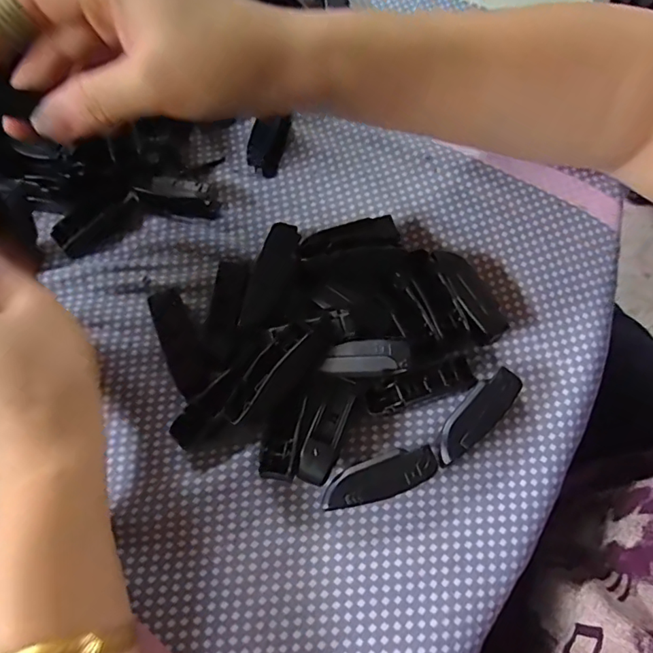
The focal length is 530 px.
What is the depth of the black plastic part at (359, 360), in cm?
25.1
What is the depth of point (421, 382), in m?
0.254
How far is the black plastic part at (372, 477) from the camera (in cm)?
24.5
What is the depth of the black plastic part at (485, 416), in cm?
25.4
